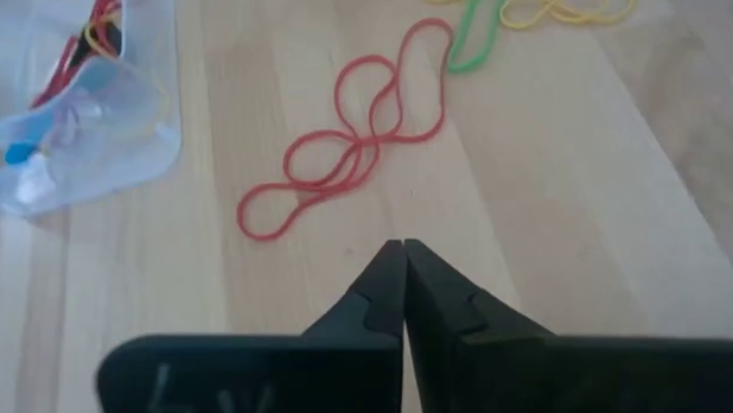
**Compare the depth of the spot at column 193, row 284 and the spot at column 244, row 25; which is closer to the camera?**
spot at column 193, row 284

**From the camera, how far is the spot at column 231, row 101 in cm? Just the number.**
24.2

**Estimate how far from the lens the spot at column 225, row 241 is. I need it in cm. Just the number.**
20.8

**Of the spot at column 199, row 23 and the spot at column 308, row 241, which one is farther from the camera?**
spot at column 199, row 23

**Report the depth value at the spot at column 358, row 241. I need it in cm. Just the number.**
19.8

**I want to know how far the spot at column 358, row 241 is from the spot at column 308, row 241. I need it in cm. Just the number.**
2.6

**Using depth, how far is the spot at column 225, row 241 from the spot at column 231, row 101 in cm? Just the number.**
9.2

